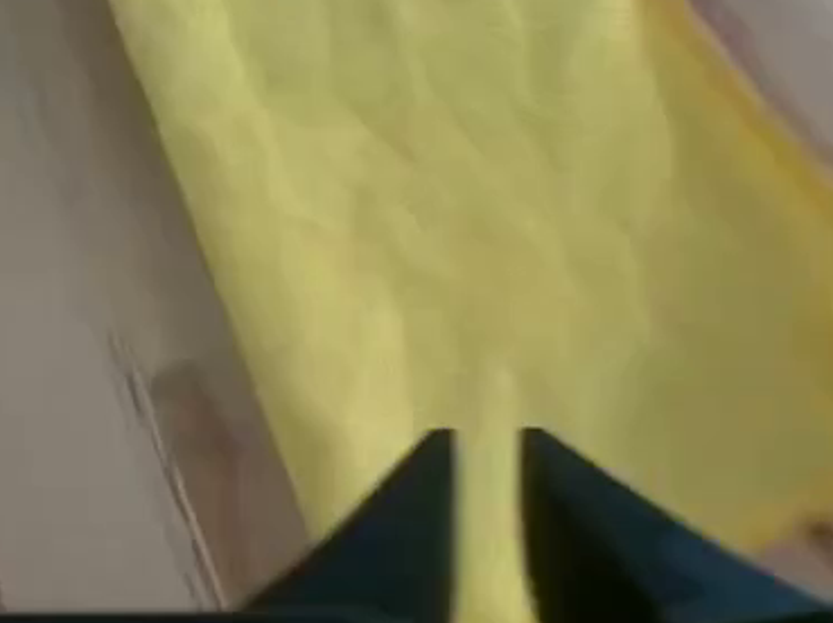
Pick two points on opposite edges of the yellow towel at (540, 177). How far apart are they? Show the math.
Real size ≈ 15.1 cm
Edges: (237, 334), (737, 76)
Size in the image = √((737 − 237)² + (334 − 76)²) = 563 px
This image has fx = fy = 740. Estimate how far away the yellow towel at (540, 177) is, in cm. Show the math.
Distance from the camera = focal length × real size ÷ size in the image = 740 × 15.1 ÷ 563 = 19.8 cm
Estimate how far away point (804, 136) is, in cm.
19.5
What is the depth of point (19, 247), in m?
0.183
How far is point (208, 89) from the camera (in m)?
0.197
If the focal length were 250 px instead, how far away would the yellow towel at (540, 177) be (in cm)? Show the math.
Distance from the camera = focal length × real size ÷ size in the image = 250 × 15.1 ÷ 563 = 6.7 cm
